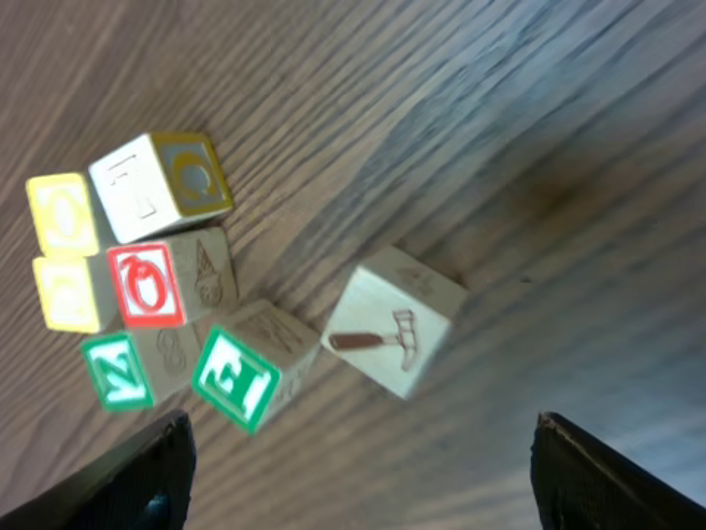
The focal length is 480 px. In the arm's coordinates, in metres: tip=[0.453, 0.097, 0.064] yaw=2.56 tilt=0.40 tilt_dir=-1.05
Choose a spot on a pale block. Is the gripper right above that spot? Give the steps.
Pale block: pixel (386, 331)
Where the gripper would land: (413, 353)
Error right in the image ≈ -0.008 m
Error up in the image ≈ 0.005 m
Image right, in the arm's axes = (cos(yaw), sin(yaw)) = (cos(2.56), sin(2.56)) = (-0.836, 0.549)
Image up, in the arm's axes = (-sin(yaw), cos(yaw)) = (-0.549, -0.836)
Move = error right · image right + error up · image up = -0.008 · (-0.836, 0.549) + 0.005 · (-0.549, -0.836) = (0.004, -0.009) m
Target = tip + move = (0.453, 0.097) + (0.004, -0.009) = (0.457, 0.088) m
Length of the move = √(0.004² + (-0.009)²) = 0.010 m
Lined up (within 0.02 m)? 0.010 < 0.02, so yes
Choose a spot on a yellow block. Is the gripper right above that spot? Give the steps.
Yellow block: pixel (59, 193)
Where the gripper would land: (413, 353)
Error right in the image ≈ -0.132 m
Error up in the image ≈ 0.039 m
Image right, in the arm's axes = (cos(yaw), sin(yaw)) = (cos(2.56), sin(2.56)) = (-0.836, 0.549)
Image up, in the arm's axes = (-sin(yaw), cos(yaw)) = (-0.549, -0.836)
Move = error right · image right + error up · image up = -0.132 · (-0.836, 0.549) + 0.039 · (-0.549, -0.836) = (0.089, -0.105) m
Target = tip + move = (0.453, 0.097) + (0.089, -0.105) = (0.542, -0.008) m
Length of the move = √(0.089² + (-0.105)²) = 0.138 m
Lined up (within 0.02 m)? 0.138 ≥ 0.02, so no
